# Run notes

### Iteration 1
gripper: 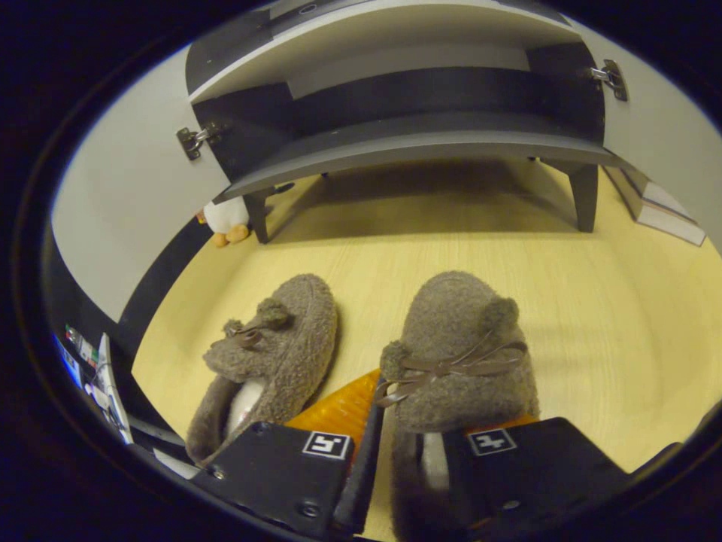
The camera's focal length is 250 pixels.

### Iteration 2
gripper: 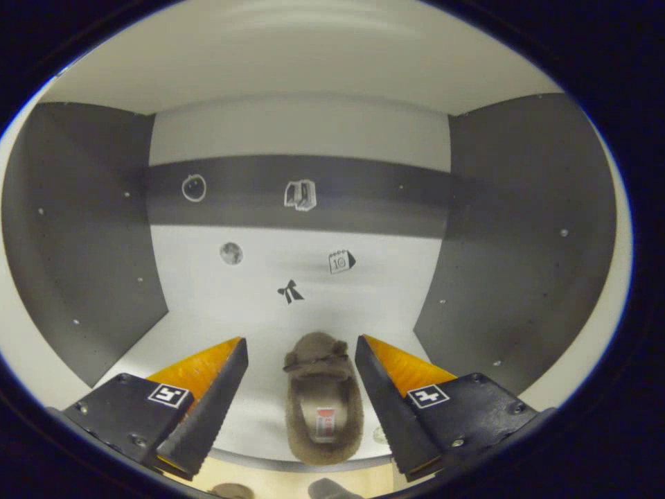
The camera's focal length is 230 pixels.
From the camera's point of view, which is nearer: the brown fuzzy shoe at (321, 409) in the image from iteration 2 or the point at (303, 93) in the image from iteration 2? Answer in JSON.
{"value": "brown fuzzy shoe at (321, 409) in the image from iteration 2"}
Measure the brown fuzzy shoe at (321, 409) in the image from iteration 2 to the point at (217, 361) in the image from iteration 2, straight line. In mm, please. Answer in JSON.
{"value_mm": 134}
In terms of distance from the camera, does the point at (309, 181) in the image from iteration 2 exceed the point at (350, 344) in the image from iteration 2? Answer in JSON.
{"value": false}
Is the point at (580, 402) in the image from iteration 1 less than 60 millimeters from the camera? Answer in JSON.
{"value": false}
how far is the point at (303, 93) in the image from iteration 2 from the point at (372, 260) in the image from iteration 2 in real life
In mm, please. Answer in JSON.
{"value_mm": 311}
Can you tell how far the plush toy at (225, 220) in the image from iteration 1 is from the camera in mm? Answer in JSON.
{"value_mm": 415}
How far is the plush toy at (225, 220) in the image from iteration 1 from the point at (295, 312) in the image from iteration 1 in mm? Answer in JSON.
{"value_mm": 363}
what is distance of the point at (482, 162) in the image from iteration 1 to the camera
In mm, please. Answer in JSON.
{"value_mm": 378}
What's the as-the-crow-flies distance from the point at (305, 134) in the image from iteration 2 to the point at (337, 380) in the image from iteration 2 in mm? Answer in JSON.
{"value_mm": 360}
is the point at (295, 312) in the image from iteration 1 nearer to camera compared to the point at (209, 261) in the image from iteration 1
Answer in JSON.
{"value": true}
